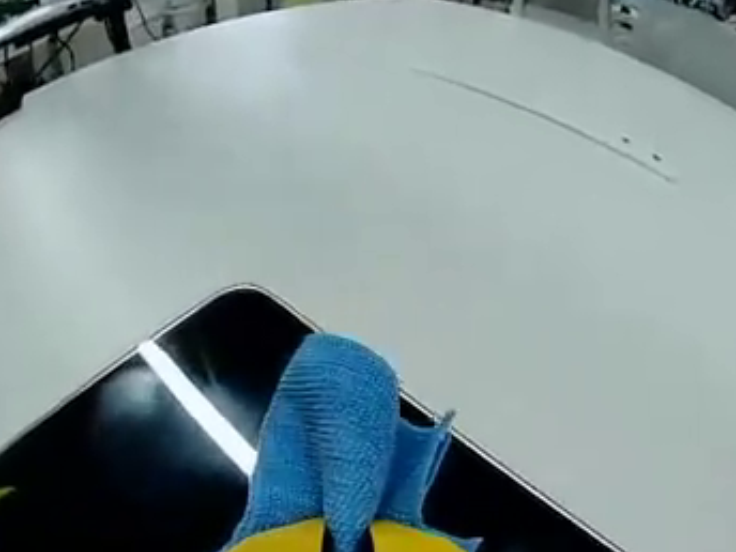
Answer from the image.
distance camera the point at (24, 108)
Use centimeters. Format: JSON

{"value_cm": 43.0}

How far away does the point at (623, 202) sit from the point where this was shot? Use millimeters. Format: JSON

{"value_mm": 279}

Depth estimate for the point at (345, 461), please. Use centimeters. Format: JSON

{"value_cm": 10.7}

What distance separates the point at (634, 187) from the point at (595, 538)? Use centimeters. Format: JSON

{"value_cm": 27.1}

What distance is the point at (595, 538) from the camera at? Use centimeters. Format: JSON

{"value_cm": 11.3}

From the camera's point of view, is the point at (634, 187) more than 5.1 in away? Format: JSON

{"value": true}

